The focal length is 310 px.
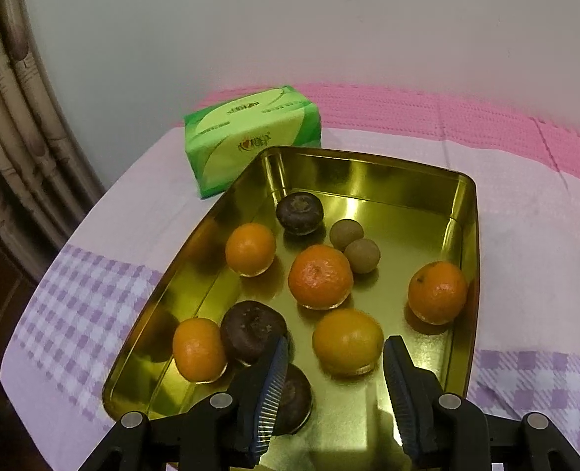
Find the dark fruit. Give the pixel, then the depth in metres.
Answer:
(253, 330), 0.170 metres

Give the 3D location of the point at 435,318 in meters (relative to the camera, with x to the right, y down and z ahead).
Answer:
(0.085, 0.049, 0.161)

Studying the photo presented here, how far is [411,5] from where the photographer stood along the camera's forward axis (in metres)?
0.313

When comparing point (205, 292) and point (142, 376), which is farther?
point (205, 292)

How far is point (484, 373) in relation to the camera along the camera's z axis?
0.146m

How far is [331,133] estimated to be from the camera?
1.181ft

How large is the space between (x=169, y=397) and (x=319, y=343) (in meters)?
0.112

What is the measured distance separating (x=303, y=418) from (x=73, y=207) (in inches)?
43.97

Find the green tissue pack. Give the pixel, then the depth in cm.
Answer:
(253,139), 28.5 cm

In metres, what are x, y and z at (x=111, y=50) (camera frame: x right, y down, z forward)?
(-0.442, -0.446, 0.541)

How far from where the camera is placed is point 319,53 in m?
0.437

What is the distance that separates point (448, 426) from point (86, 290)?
319 millimetres

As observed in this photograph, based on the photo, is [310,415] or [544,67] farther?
[544,67]

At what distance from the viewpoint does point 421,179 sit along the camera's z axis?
22.2 centimetres

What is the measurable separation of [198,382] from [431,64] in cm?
48.6

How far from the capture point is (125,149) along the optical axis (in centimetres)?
80.0

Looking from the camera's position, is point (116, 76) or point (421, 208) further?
point (116, 76)

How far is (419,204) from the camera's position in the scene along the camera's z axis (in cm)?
23.9

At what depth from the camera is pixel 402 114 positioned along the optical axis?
14.70 inches
